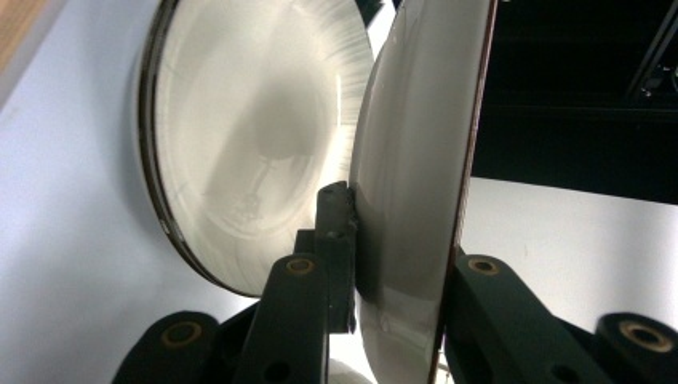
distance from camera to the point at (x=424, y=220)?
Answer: roughly 7.0 cm
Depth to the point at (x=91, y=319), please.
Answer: roughly 14.1 cm
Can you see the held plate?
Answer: yes
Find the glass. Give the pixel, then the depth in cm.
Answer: no glass visible
